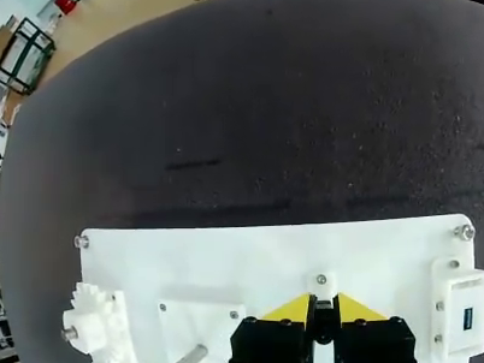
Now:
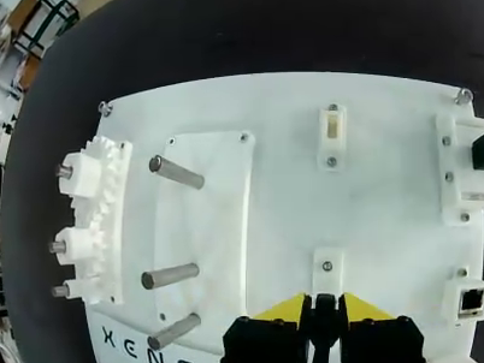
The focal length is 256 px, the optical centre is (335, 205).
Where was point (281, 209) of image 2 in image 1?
out of view
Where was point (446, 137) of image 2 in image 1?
[442, 293]
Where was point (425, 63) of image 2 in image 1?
[423, 176]
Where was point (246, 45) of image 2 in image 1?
[212, 170]
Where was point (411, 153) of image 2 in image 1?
[406, 305]
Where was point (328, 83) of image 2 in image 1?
[314, 237]
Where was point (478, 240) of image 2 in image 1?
[466, 361]
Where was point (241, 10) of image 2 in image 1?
[198, 109]
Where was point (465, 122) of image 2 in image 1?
[463, 278]
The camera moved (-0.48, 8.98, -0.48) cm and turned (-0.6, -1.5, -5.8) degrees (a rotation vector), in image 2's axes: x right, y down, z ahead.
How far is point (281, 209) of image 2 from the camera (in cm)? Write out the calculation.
In image 1: out of view, so can't triangulate
Estimated depth ≈ 13.5 cm
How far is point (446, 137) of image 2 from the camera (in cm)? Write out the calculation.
In image 1: (442, 293)
Lens distortion: too large to triangulate
Estimated depth ≈ 12.8 cm
